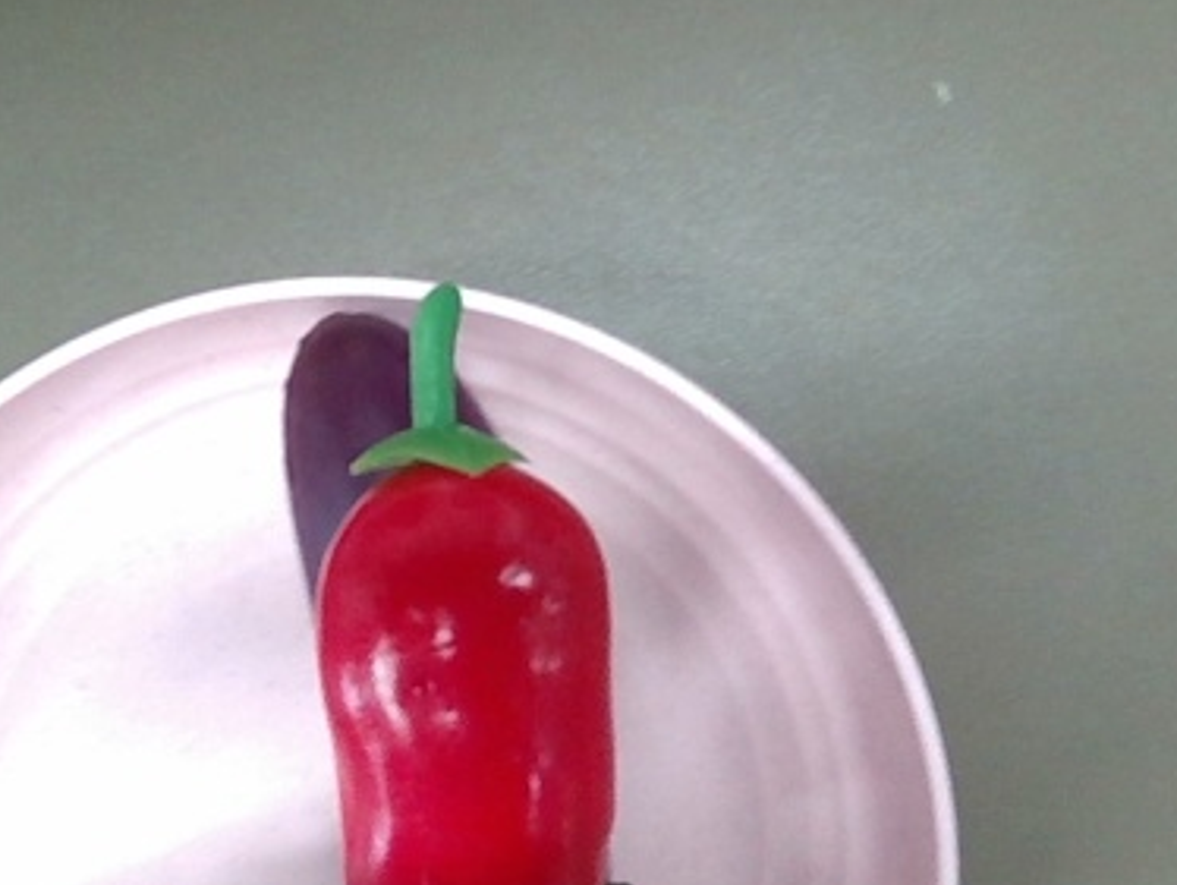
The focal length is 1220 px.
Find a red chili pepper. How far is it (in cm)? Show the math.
Pixel: (464, 581)
Edges: (338, 764), (611, 757)
Apparent size = sqrt((611 - 338)^2 + (764 - 757)^2) = 273 px
Real size ≈ 2.9 cm
Depth = focal length * real size / apparent size = 1220 * 2.9 / 273 = 13.0 cm
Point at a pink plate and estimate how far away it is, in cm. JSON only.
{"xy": [36, 792], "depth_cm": 21.2}
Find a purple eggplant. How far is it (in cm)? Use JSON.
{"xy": [350, 366], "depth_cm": 18.4}
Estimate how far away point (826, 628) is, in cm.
20.3
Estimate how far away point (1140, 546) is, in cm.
22.4
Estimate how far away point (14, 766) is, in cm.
21.2
